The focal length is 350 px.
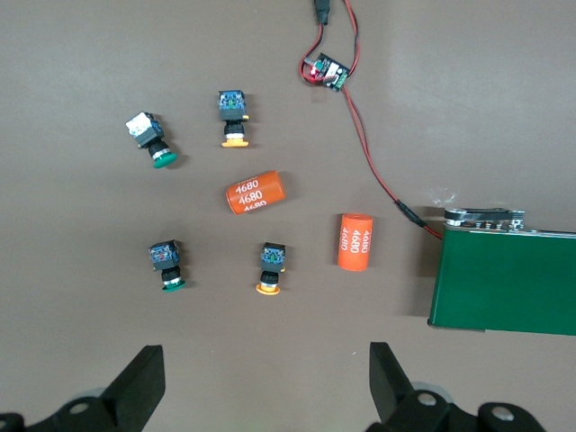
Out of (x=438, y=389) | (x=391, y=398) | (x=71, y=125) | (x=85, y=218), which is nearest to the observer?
(x=391, y=398)

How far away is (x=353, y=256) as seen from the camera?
52.1 centimetres

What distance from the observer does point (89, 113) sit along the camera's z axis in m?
0.527

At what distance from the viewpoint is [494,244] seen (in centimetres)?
48.1

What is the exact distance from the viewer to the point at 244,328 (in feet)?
1.989

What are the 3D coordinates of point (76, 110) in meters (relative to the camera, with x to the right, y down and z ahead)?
(-0.327, -0.167, 0.527)

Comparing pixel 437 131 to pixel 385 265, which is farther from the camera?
pixel 385 265

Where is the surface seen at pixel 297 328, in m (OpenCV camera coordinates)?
(0.011, 0.189, 0.603)

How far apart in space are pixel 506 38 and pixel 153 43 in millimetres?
499

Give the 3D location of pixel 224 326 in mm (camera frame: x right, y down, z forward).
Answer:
(-116, 185, 607)

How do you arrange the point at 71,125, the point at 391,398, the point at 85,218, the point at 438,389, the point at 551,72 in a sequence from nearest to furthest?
1. the point at 391,398
2. the point at 551,72
3. the point at 71,125
4. the point at 85,218
5. the point at 438,389

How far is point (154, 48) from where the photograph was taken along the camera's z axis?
502mm

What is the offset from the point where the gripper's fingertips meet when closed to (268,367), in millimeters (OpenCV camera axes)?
(-29, 202, 458)

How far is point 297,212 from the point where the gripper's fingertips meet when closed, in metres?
0.398

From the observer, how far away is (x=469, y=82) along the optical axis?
0.496 metres

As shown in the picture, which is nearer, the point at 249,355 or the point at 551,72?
the point at 551,72

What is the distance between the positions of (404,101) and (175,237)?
0.413 m

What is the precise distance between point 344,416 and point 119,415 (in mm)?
627

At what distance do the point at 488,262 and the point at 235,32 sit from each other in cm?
48.4

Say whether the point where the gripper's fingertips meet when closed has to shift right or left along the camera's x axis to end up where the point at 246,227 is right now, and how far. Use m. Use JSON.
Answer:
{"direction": "left", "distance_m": 0.062}

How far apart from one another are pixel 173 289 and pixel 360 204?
328 mm

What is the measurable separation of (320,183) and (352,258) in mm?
125

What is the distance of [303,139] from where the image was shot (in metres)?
0.526

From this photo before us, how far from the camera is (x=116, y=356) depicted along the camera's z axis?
62.9 cm

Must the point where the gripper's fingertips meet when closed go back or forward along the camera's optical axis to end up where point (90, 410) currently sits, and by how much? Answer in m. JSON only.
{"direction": "back", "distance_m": 0.063}

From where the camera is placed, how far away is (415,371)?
61.2 cm

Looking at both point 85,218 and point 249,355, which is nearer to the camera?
point 85,218
